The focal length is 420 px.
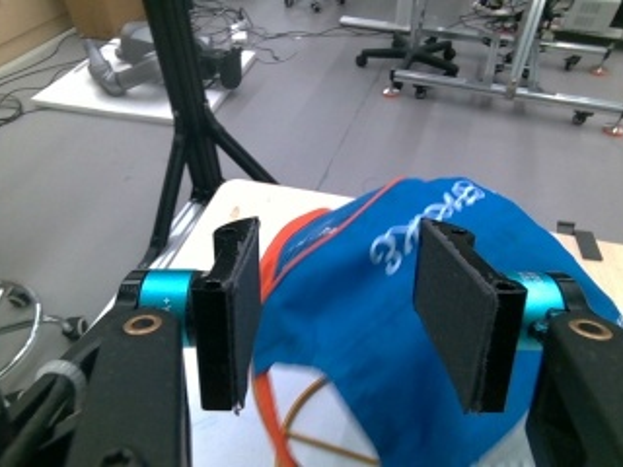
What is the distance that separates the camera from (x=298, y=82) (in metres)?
2.013

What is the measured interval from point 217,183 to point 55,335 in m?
0.646

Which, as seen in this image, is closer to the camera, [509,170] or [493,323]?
[493,323]

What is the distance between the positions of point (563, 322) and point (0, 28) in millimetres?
2868

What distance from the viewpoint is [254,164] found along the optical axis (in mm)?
1315

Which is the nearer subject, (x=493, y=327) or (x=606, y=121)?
(x=493, y=327)

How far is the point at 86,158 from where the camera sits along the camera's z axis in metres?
1.625

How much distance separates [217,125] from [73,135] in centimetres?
86.6

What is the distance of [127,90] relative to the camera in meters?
1.911

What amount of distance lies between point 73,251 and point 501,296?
1.456 m

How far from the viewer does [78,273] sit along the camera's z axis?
123.9 cm

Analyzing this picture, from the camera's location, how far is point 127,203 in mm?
1450

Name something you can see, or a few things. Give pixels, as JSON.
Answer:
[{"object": "cap", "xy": [372, 292]}]

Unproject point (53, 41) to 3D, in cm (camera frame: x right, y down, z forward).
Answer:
(-150.4, -111.8, 239.4)

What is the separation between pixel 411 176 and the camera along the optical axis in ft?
5.023

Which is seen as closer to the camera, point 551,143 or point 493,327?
point 493,327

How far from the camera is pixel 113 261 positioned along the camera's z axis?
126.9cm

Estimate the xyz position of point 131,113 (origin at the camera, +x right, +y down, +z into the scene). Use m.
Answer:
(-0.779, -0.518, 1.795)
